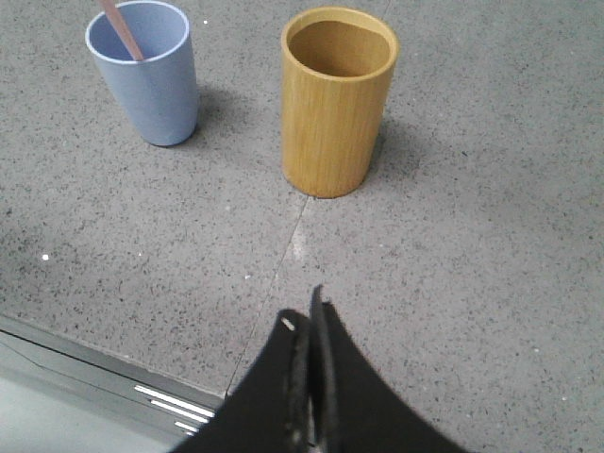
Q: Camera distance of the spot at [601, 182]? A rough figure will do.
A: 0.43 m
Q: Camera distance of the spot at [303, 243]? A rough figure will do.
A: 0.38 m
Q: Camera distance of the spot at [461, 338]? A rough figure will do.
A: 0.34 m
